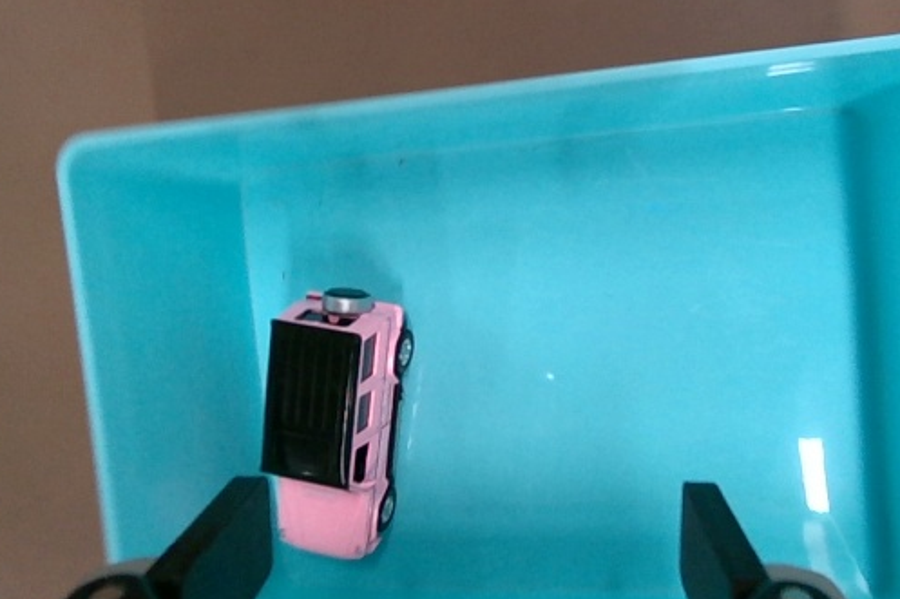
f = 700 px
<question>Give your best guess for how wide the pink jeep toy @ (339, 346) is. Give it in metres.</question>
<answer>Something like 0.06 m.</answer>
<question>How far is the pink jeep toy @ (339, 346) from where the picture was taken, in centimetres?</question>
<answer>It's about 28 cm away.</answer>
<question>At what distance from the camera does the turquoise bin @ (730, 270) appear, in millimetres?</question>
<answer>That's 294 mm.</answer>
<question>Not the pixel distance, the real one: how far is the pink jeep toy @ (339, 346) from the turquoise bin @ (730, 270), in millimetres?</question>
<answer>It's about 163 mm.</answer>
